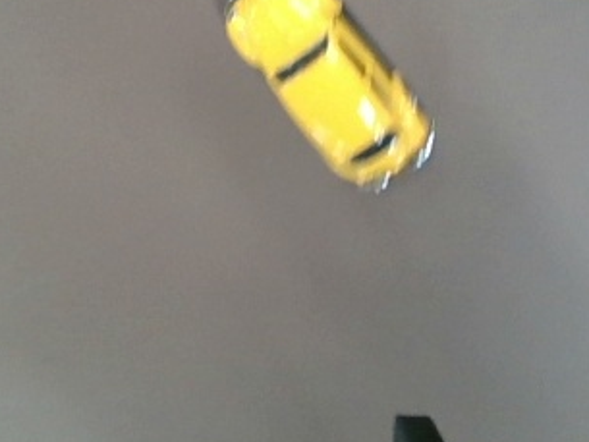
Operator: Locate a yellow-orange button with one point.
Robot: I don't see any yellow-orange button in this image.
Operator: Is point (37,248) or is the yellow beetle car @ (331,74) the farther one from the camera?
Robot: Point (37,248)
